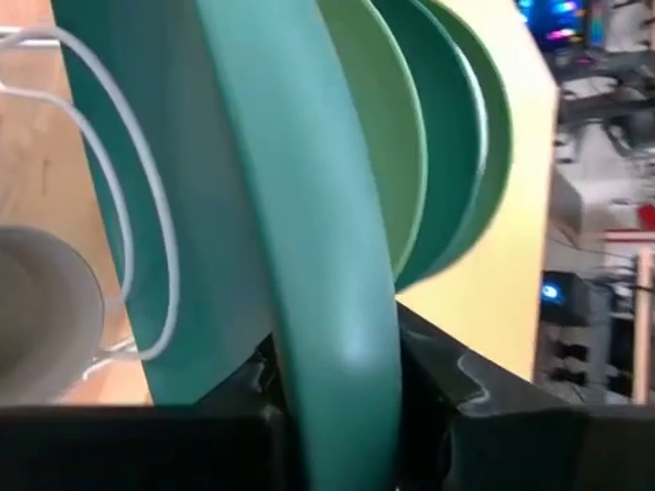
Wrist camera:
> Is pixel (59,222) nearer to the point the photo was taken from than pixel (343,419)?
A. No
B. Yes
A. No
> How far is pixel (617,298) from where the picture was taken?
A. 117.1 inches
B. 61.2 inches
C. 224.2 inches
A. 117.1 inches
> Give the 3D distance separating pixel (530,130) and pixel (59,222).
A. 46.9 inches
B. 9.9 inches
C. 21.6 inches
A. 46.9 inches
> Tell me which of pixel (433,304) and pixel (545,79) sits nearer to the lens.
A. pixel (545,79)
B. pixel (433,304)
B. pixel (433,304)
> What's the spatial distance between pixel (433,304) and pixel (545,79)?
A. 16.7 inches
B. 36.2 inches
B. 36.2 inches
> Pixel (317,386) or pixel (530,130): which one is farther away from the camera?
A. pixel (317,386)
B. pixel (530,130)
B. pixel (530,130)
